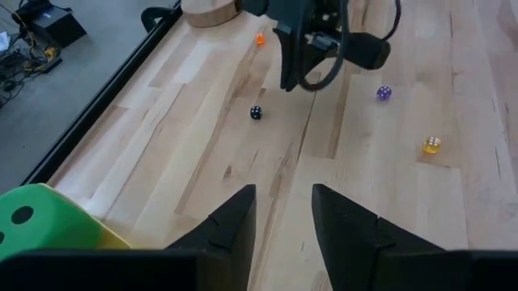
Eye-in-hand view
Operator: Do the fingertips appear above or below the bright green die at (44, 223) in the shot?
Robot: above
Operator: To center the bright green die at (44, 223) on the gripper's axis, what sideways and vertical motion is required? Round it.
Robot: left 21 centimeters, then down 9 centimeters
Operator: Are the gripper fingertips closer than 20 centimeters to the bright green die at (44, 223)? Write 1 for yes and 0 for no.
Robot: 0
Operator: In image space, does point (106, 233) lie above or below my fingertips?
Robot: below
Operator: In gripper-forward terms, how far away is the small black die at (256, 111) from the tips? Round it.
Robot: about 27 centimeters
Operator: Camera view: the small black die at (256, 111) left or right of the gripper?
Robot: left
